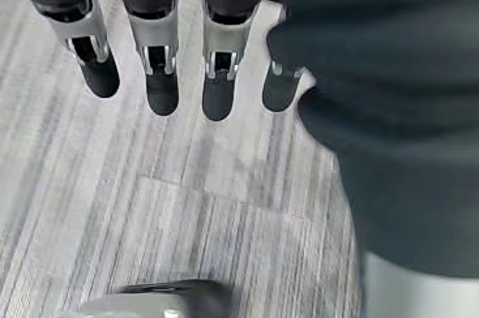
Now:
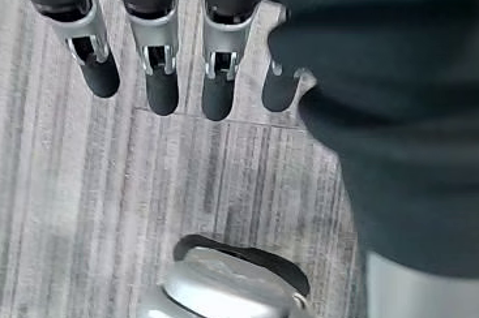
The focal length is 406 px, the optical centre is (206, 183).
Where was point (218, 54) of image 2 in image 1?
on the gripper
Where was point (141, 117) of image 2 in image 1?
[143, 178]
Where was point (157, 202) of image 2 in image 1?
[148, 250]
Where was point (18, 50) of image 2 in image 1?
[48, 113]
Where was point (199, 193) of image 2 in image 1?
[185, 245]
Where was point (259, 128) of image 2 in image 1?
[238, 196]
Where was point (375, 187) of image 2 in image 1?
on the gripper
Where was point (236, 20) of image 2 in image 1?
on the gripper
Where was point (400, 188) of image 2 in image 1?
on the gripper
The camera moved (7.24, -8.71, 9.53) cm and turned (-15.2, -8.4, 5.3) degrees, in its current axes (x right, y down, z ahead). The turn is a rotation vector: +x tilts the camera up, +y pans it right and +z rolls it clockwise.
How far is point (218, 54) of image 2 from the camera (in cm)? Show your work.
Match in image 1: it moves with the camera, so can't triangulate
Depth by eye ~ 15.9 cm
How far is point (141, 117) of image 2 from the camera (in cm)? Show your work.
Match in image 1: (143, 178)
Lens distortion: small
With the camera's turn undone = (143, 178) rotated by (15.2, 8.4, -5.3) degrees = (197, 71)
Disparity in x = 197 - 141 = 56 px
Pixels from centre = 197 - 206 = -9 px
Depth = (focal length * move right - pixels from centre * move ahead) / disparity = (406 * 7.24 - (-9) * 9.53) / 56 = (2939.44 - (-85.77)) / 56 = 3025.21 / 56 = 54.0 cm
